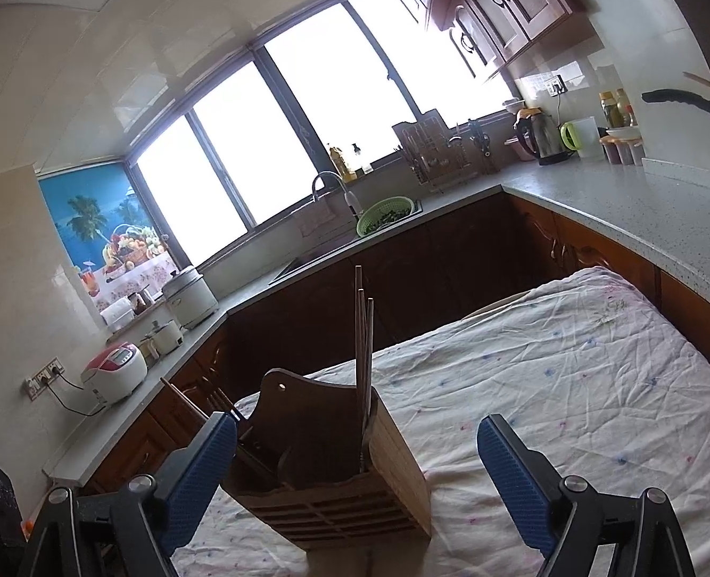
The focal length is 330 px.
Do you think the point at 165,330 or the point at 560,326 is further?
the point at 165,330

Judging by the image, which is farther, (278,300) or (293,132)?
(293,132)

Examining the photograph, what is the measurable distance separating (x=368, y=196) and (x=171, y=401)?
1.416 m

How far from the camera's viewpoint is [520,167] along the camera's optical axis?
1.314 meters

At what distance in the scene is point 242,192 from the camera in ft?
7.018

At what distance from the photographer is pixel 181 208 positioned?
7.322 feet

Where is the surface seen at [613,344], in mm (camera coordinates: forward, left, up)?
(302, -314, -57)

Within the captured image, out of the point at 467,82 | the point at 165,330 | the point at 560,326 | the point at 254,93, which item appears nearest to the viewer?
the point at 560,326

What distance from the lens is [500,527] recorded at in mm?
200

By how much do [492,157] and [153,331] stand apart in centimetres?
188.1

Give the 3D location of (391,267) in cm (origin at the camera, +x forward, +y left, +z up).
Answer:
(138.0, -15.3, 8.9)

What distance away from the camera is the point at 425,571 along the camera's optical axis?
0.632ft

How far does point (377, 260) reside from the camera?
4.517 feet

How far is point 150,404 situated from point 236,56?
2.152m

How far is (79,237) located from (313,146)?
1.615 meters

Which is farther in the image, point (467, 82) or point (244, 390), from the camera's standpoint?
point (467, 82)

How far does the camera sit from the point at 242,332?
5.307ft

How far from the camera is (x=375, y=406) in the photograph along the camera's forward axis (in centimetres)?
23.7

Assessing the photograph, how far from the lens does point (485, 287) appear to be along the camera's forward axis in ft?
4.354

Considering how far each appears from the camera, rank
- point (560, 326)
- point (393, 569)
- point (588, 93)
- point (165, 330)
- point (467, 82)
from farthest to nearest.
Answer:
point (467, 82) > point (165, 330) > point (588, 93) > point (560, 326) > point (393, 569)

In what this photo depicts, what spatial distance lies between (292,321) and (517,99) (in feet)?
5.821

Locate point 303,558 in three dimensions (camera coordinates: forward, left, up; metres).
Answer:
(0.251, 0.055, -0.277)

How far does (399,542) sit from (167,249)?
2590 millimetres
